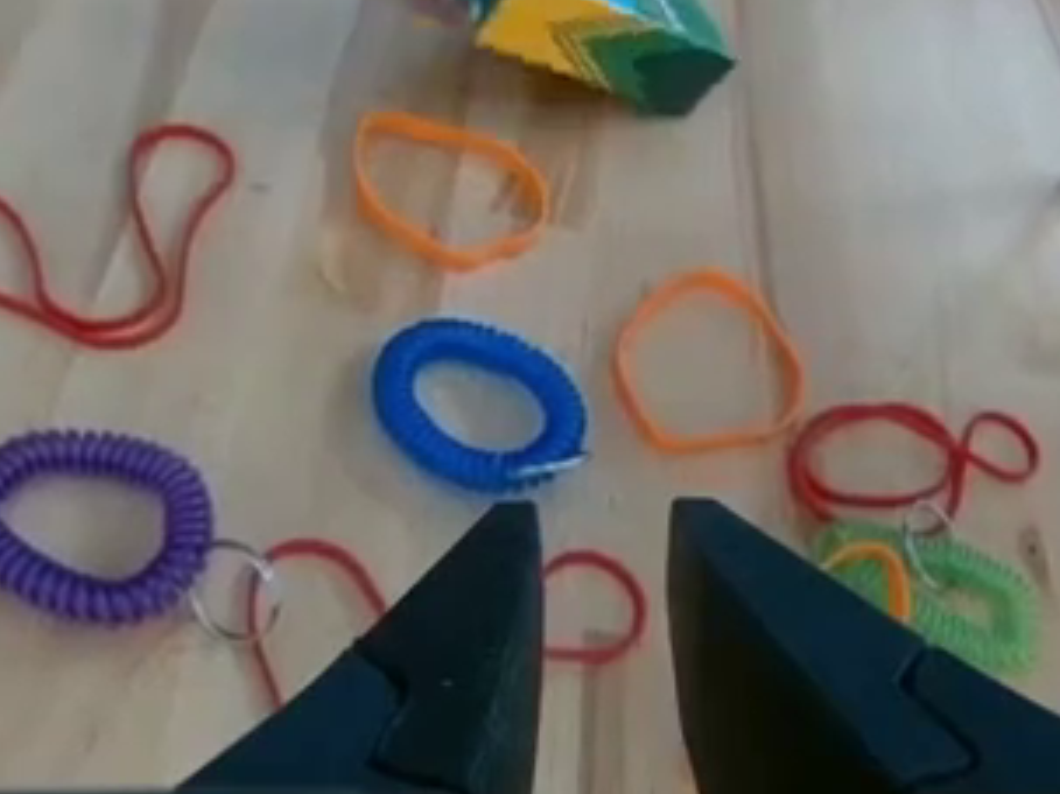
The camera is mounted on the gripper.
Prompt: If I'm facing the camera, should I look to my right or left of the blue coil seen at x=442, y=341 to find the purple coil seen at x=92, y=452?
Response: right

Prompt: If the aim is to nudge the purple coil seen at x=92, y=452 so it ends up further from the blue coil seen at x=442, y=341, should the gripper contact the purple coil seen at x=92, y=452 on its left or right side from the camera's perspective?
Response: right

